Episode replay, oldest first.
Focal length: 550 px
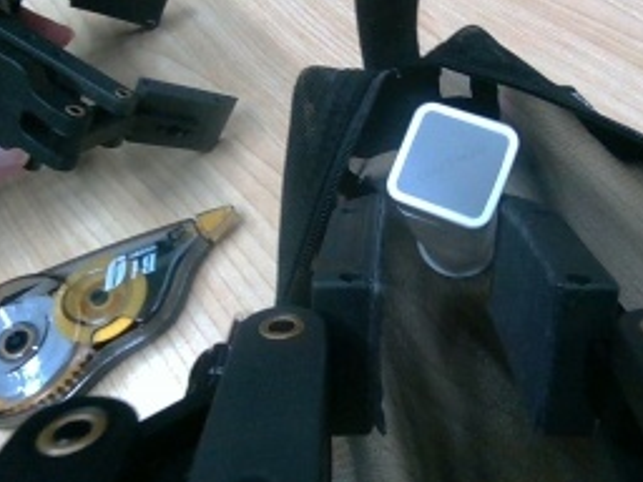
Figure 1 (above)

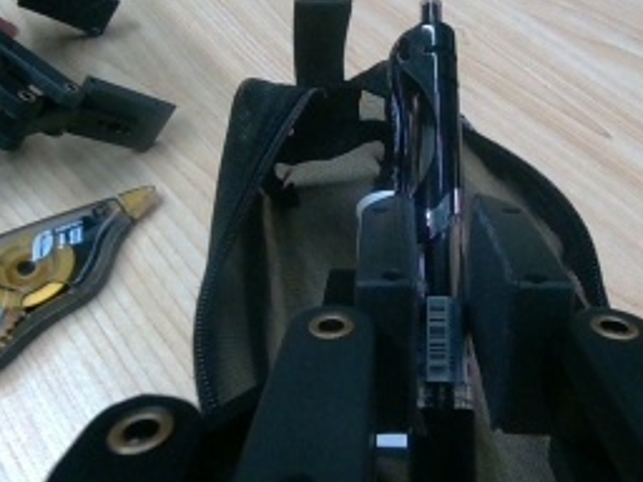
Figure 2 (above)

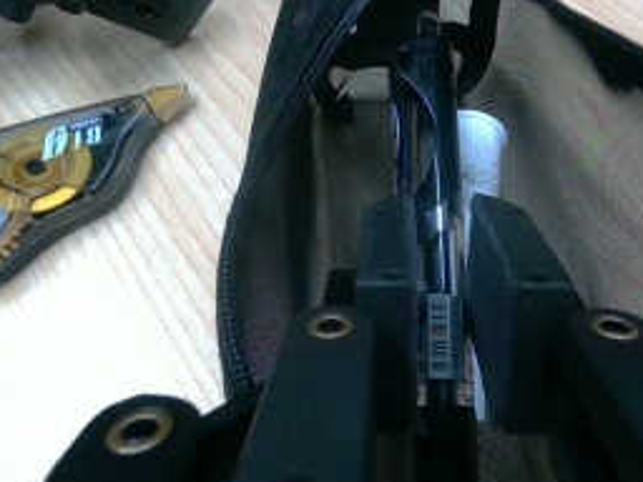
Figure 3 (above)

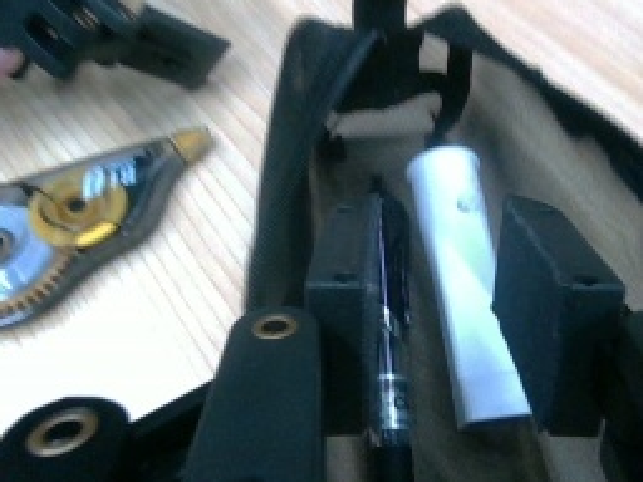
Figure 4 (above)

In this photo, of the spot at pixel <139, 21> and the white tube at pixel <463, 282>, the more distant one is the spot at pixel <139, 21>.
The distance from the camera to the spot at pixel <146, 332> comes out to 18.4 cm.
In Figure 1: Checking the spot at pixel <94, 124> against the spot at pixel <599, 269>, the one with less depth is the spot at pixel <599, 269>.
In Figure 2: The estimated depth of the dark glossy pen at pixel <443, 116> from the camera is 11.4 cm.
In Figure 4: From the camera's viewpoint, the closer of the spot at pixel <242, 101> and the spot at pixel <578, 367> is the spot at pixel <578, 367>.
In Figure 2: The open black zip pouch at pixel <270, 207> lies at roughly 22.8 cm from the camera.
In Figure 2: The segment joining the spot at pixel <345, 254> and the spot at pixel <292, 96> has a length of 6.7 cm.
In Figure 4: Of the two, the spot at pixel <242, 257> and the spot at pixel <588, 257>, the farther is the spot at pixel <242, 257>.
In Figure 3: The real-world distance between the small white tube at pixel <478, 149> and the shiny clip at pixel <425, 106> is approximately 3.7 cm.
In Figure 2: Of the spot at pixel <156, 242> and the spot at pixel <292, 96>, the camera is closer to the spot at pixel <292, 96>.
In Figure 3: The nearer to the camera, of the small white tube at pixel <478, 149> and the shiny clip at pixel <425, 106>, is the shiny clip.
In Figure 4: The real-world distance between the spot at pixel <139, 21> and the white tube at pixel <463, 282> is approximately 14.1 cm.
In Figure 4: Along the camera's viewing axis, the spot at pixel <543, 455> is 15.6 cm out.
